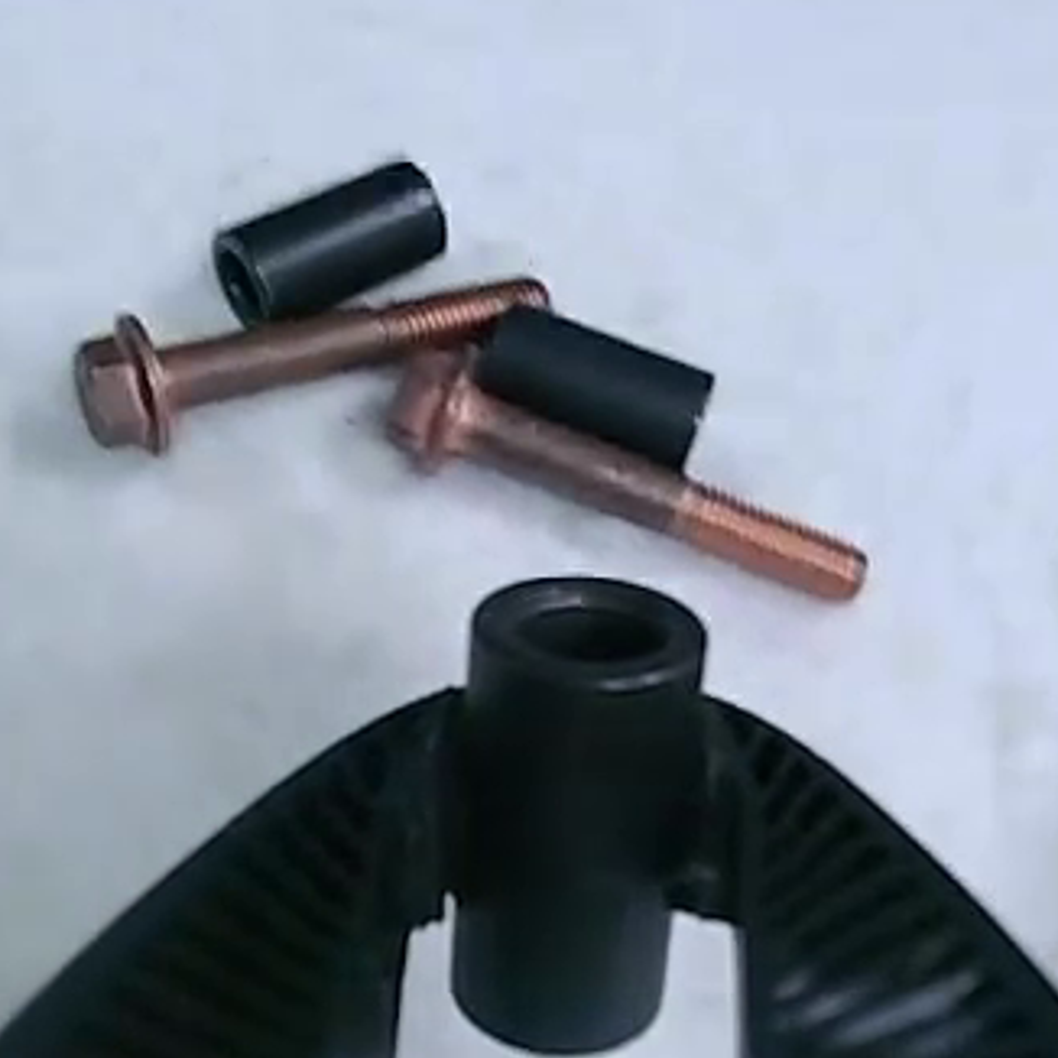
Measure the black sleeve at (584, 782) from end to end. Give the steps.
Physical size: about 4.1 cm
Endpoints: (568, 1056), (597, 580)
Apparent size = sqrt((597 - 568)^2 + (1056 - 580)^2) = 477 px
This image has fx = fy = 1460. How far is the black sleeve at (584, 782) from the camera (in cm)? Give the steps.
Distance = focal length * physical size / apparent size = 1460 * 4.1 / 477 = 12.5 cm
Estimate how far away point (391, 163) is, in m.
0.231
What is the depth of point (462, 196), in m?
0.249
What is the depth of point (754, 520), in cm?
21.2
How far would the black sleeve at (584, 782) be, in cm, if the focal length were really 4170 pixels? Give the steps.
Distance = focal length * physical size / apparent size = 4170 * 4.1 / 477 = 35.8 cm
